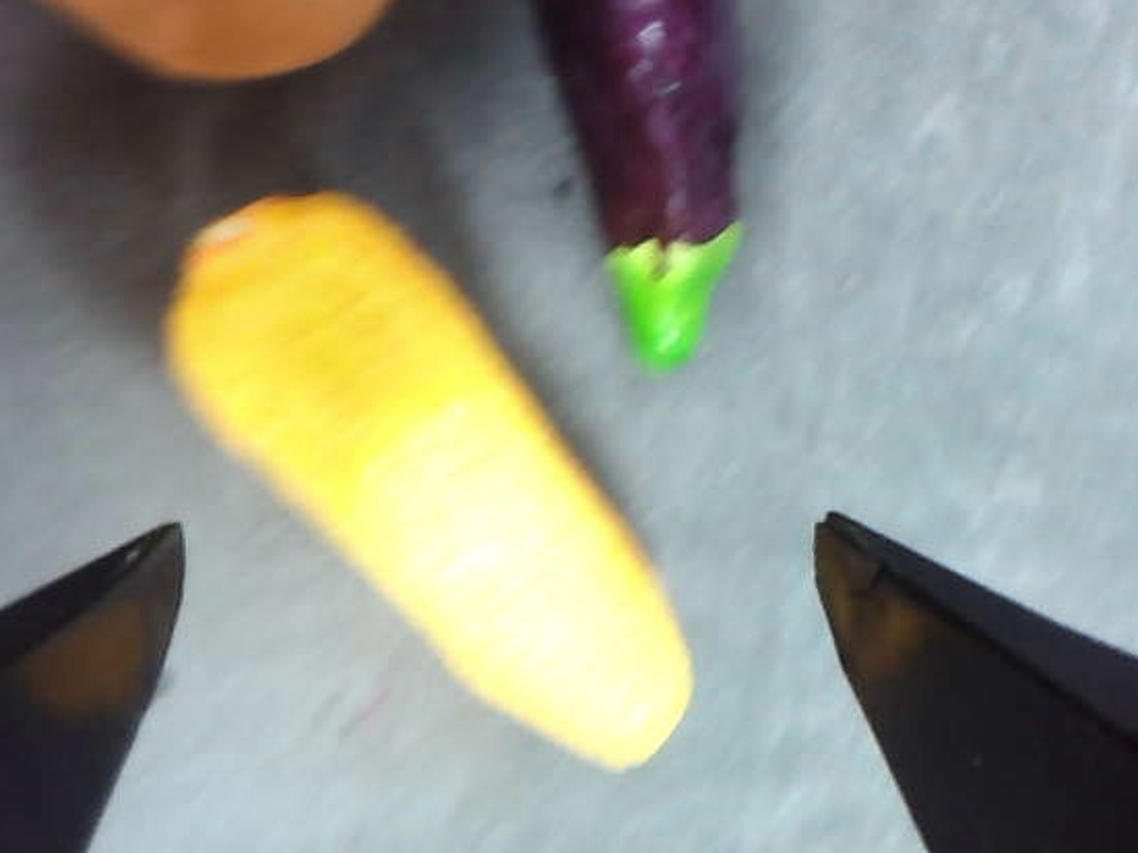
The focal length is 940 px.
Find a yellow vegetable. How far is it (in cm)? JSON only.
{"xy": [337, 362], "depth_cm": 14.4}
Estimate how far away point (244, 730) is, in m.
0.187
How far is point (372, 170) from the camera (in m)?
0.181
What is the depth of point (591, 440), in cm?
20.6
